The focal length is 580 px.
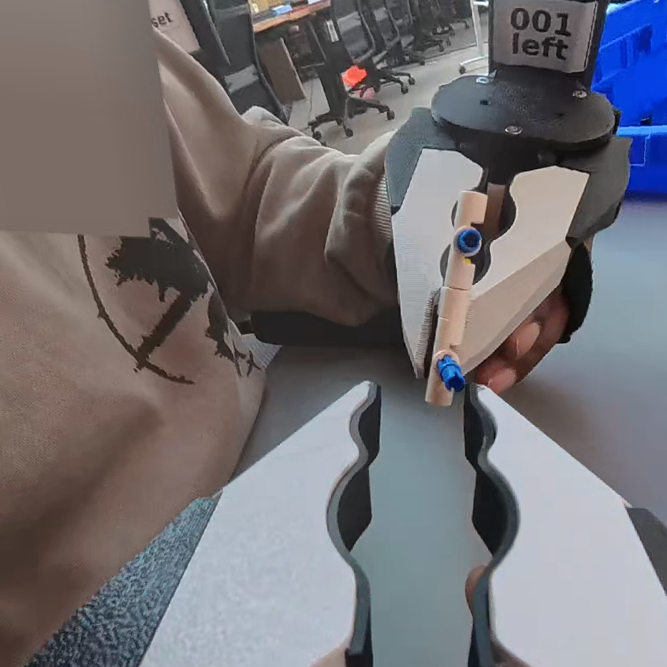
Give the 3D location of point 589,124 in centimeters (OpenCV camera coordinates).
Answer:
(10.1, -7.7, 22.6)

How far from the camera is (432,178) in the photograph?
0.716 ft

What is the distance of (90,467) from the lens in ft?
0.84

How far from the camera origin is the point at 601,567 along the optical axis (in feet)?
0.24

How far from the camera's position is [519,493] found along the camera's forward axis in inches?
3.50

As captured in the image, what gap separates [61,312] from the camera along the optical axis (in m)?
0.27

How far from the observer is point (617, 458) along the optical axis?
227 millimetres

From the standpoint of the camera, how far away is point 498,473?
0.10 m

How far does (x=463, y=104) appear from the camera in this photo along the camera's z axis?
0.25m

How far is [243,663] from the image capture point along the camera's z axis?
0.07m
